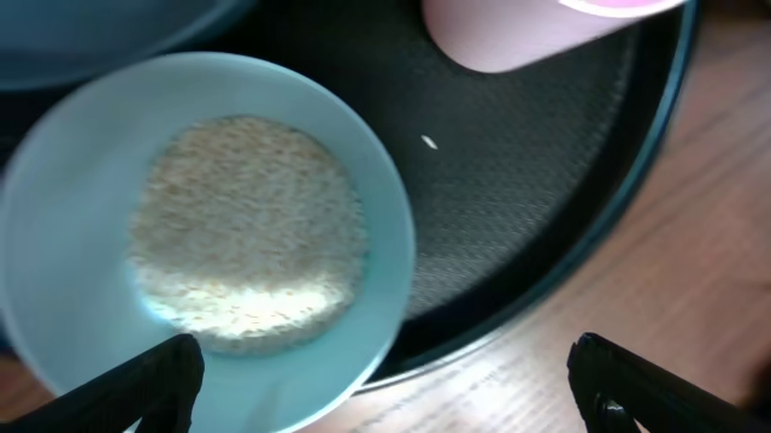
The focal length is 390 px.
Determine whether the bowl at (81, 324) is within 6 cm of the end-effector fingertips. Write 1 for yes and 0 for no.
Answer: 0
